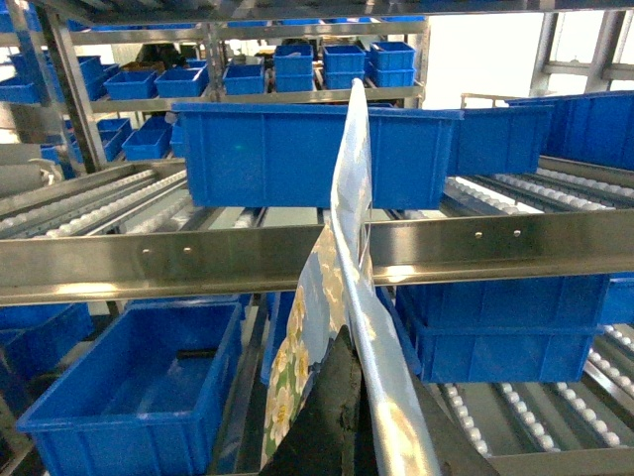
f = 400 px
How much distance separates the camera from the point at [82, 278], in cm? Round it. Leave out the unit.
59
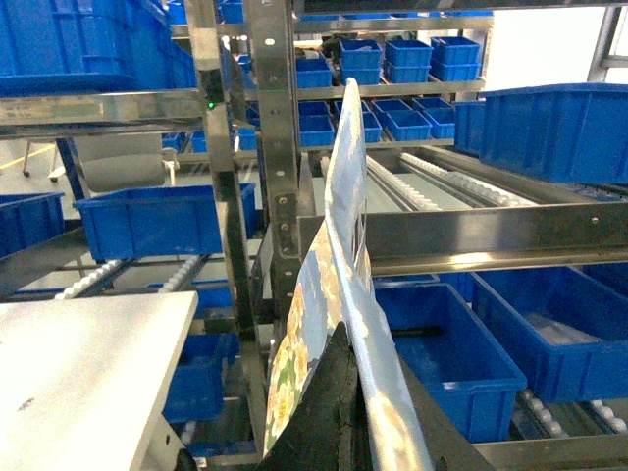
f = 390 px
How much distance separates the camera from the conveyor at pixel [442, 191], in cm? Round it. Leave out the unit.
99
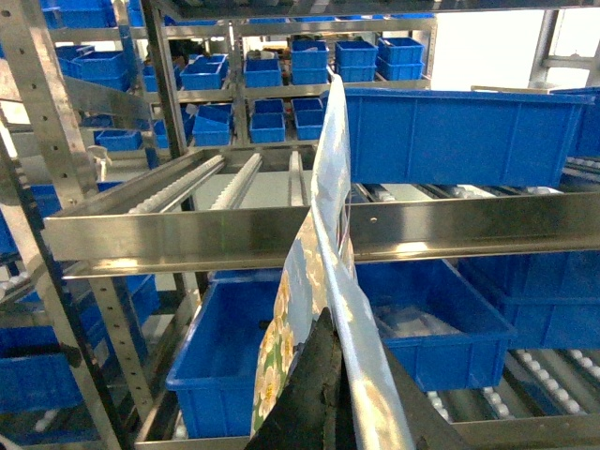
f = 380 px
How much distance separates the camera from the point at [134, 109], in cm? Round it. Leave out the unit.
109
